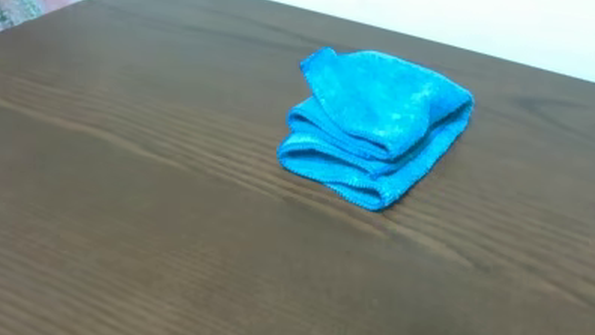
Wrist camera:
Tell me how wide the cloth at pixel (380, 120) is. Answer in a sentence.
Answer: The real width of the cloth at pixel (380, 120) is roughly 11.4 centimeters.
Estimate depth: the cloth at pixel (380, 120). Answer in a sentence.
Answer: The cloth at pixel (380, 120) is at a depth of 37.2 centimeters.
